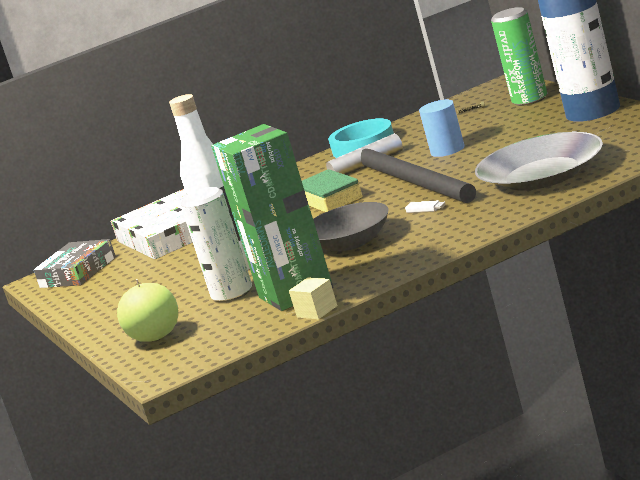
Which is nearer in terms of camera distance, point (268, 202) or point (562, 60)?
point (268, 202)

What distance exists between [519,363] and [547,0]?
122.1 centimetres

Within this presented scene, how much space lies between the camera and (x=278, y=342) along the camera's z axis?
197.8 cm

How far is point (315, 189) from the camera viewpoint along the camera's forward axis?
7.698 ft

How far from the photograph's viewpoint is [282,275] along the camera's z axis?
6.704 ft

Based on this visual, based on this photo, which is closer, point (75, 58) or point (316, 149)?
point (75, 58)

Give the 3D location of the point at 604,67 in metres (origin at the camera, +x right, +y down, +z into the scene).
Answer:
(0.385, -0.233, 2.370)

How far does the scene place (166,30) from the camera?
2.77 metres

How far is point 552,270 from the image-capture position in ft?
12.46

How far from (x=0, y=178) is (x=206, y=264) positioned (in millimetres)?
703

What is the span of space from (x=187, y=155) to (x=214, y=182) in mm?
47

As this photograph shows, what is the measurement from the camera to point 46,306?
7.538ft

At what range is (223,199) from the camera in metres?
2.10

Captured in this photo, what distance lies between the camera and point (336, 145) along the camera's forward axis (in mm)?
2530

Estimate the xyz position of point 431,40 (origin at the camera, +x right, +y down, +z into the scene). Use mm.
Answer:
(375, -671, 5891)

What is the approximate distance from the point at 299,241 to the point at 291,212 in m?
0.04

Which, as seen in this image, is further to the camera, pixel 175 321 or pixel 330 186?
pixel 330 186
